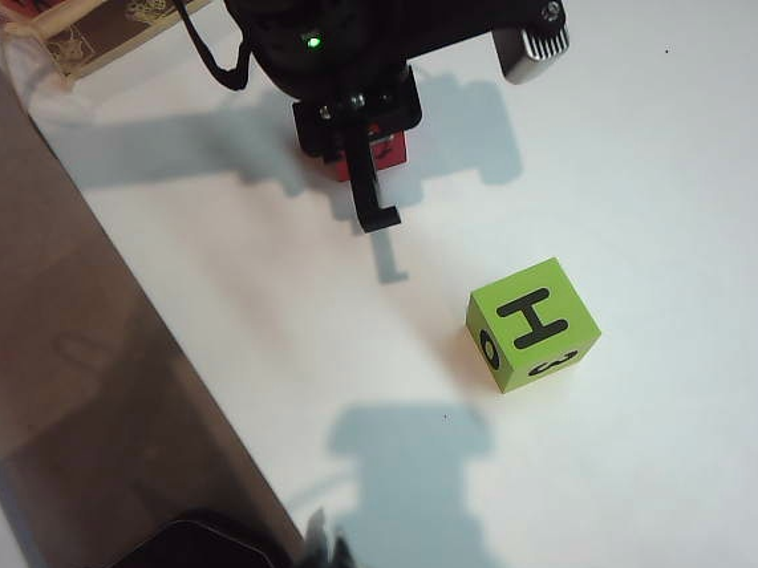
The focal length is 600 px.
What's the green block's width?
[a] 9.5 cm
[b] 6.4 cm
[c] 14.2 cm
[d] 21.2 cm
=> b
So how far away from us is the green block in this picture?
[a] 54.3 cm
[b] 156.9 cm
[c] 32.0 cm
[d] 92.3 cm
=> c
